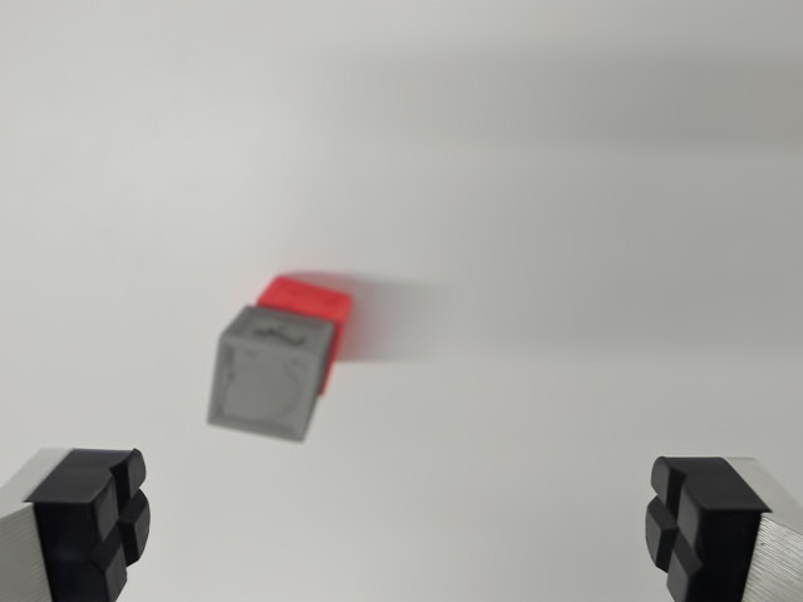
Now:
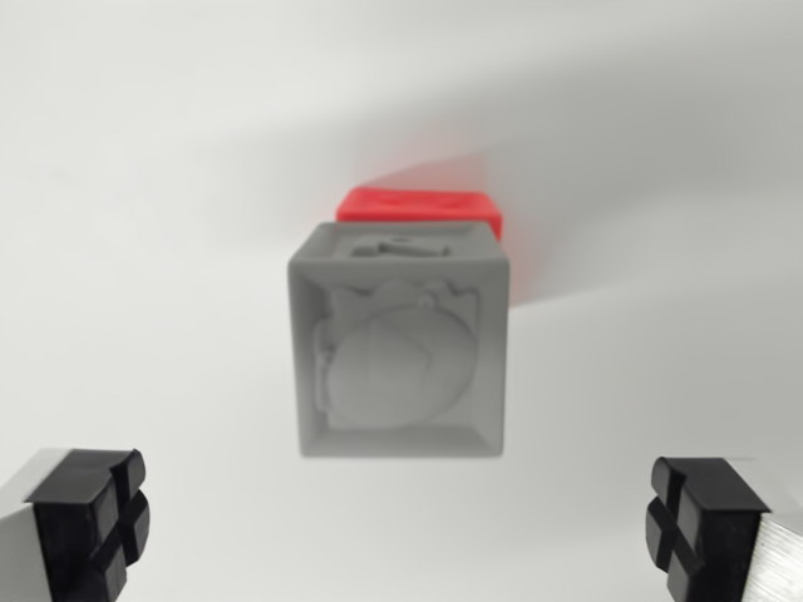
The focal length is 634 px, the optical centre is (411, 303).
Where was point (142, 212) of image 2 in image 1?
[148, 260]
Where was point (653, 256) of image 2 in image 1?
[440, 351]
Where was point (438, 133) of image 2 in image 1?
[331, 256]
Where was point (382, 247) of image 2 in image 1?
[270, 331]
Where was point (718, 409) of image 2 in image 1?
[464, 445]
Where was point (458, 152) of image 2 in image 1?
[340, 269]
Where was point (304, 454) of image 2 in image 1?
[208, 423]
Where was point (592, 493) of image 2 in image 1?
[384, 480]
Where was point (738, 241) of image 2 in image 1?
[488, 353]
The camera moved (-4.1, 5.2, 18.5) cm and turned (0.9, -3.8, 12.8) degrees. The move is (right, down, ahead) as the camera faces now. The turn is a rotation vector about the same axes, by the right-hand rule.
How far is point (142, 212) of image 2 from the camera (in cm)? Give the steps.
Same point in image 1: (148, 260)
Lens distortion: small
Without the rotation = (148, 260) rotated by (-0.9, 3.8, -12.8) degrees = (194, 324)
Shift in y = 324 - 212 = 112 px
Pixels from centre = 324 - 303 = 21 px
Depth = (focal length · move down - pixels from centre · move ahead) / shift = (634 · 5.2 - 21 · 18.5) / 112 = (3296.8 - 388.5) / 112 = 2908.3 / 112 = 26.0 cm
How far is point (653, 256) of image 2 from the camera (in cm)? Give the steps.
Same point in image 1: (440, 351)
Lens distortion: small
Without the rotation = (440, 351) rotated by (-0.9, 3.8, -12.8) degrees = (493, 349)
Shift in x = 493 - 653 = -160 px
Pixels from centre = 493 - 411 = 82 px
Depth = (focal length · move right - pixels from centre · move ahead) / shift = (634 · (-4.1) - 82 · 18.5) / (-160) = (-2599.4 - 1517) / (-160) = -4116.4 / (-160) = 25.7 cm
